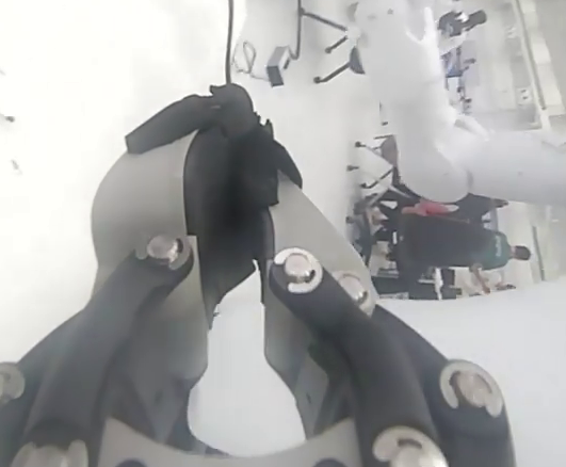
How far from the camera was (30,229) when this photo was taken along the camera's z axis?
36.4 cm

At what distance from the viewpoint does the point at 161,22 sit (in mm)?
517

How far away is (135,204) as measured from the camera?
0.326 feet

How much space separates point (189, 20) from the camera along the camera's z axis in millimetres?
575

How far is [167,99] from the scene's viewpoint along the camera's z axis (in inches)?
20.97

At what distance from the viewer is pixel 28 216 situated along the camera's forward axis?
0.362 m

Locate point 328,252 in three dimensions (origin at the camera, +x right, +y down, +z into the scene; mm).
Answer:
(9, 2, 100)

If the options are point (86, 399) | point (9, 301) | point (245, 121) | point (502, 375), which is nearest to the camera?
point (86, 399)

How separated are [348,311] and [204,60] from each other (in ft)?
1.949

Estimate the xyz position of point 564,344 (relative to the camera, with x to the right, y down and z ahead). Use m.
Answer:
(0.222, 0.081, 0.425)

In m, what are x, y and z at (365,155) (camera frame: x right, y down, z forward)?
(0.766, -0.801, 4.555)

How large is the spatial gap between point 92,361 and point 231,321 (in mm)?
515

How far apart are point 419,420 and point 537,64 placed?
606.7 centimetres

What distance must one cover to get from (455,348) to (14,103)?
0.427 m

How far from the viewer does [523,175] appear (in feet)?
1.868

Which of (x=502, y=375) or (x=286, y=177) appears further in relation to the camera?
(x=502, y=375)

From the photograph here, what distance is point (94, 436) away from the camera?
68 mm

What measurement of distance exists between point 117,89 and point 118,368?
1.436ft

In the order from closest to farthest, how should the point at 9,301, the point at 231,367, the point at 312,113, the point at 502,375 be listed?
the point at 9,301
the point at 502,375
the point at 231,367
the point at 312,113

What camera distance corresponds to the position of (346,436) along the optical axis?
0.241 feet

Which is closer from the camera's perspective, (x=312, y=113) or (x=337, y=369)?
(x=337, y=369)

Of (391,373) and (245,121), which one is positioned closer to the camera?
(391,373)
